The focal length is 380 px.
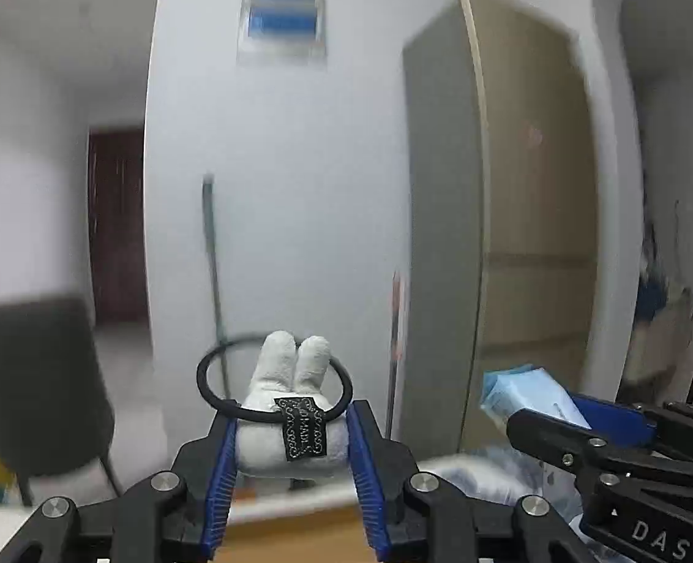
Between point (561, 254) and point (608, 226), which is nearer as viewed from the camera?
point (561, 254)

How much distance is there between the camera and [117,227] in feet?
10.96

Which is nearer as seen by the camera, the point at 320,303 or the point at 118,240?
the point at 320,303

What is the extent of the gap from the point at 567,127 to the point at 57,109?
364.1 centimetres

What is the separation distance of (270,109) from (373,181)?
0.45m

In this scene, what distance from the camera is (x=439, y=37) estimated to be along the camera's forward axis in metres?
1.02

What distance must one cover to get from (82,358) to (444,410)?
1102 millimetres

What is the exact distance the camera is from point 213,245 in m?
1.20

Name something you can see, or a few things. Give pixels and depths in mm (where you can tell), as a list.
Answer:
- black hair tie (275, 384)
- white plush rabbit (291, 423): 105 mm

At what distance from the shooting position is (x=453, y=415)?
1.11 meters

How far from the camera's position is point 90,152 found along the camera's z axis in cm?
315.2

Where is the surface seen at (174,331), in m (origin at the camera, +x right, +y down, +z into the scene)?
(-0.599, 0.169, 1.209)

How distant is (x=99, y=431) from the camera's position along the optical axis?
842mm

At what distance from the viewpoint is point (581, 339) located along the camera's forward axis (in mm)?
1119

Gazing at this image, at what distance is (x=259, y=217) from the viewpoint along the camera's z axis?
1.25 meters

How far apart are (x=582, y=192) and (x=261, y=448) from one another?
127.2cm

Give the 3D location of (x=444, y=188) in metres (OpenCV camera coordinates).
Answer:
(0.317, -0.294, 1.149)
